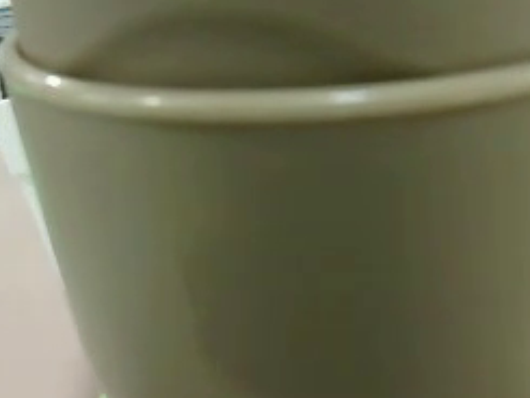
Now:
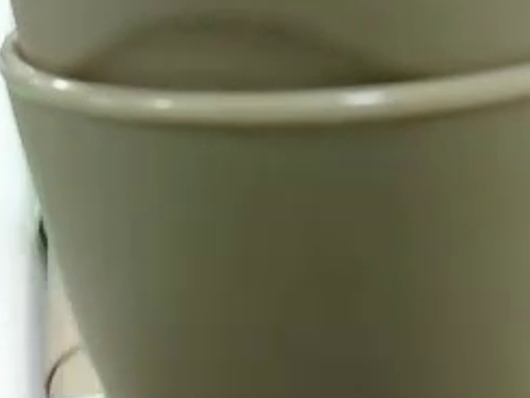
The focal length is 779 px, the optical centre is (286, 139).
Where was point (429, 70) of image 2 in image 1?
moved
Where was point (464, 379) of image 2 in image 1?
on the gripper
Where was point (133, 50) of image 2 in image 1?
on the gripper
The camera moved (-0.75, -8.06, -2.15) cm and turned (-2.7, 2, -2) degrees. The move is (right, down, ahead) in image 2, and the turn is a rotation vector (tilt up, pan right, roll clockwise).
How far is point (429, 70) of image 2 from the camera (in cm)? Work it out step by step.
In image 1: it moved, so can't triangulate
Depth ~ 6.0 cm
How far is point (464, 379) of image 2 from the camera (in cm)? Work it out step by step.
In image 1: it moves with the camera, so can't triangulate
Depth ~ 7.4 cm
